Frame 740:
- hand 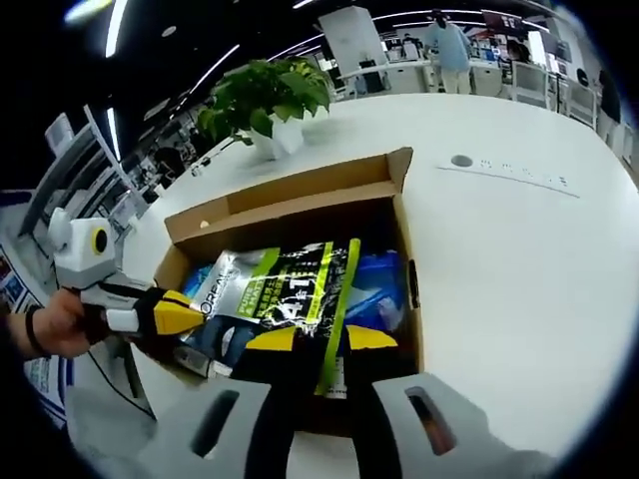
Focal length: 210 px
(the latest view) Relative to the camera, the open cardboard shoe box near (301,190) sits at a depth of 13.0 inches.
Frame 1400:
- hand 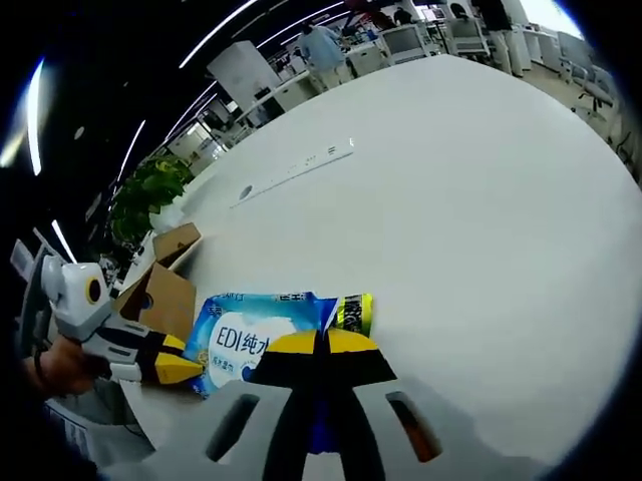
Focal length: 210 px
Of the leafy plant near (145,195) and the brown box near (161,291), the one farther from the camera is the leafy plant.
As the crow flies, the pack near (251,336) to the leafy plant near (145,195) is 26.9 inches.
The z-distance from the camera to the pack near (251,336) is 5.5 inches.
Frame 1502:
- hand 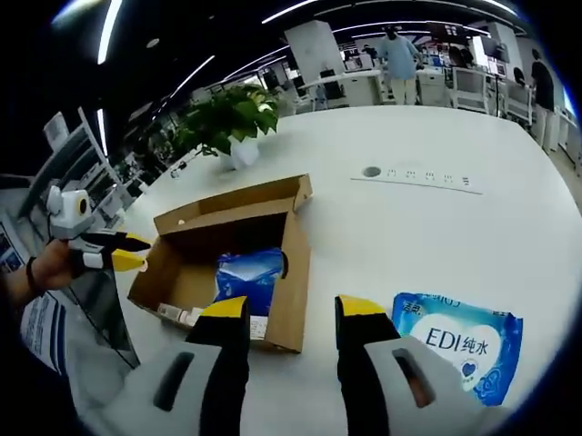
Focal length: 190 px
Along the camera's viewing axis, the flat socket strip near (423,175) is 12.4 inches out.
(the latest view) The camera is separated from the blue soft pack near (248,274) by 8.7 inches.
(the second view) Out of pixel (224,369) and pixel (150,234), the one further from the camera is pixel (150,234).
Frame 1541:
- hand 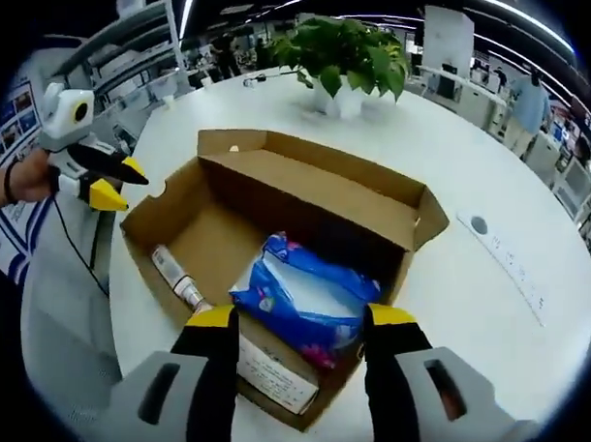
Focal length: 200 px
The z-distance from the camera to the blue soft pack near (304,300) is 6.3 inches.
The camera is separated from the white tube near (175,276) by 8.2 inches.
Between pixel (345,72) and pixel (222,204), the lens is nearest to pixel (222,204).
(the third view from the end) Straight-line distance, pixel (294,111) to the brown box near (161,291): 29.9 inches.
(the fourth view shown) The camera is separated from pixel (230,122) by 21.9 inches.
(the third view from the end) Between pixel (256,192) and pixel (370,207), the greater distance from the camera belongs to pixel (256,192).
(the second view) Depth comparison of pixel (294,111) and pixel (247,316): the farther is pixel (294,111).
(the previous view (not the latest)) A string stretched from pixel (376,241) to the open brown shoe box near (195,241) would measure 11.8 inches.
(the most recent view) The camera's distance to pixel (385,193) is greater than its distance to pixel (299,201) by 3.4 inches.
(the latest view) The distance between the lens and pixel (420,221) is 7.3 inches.
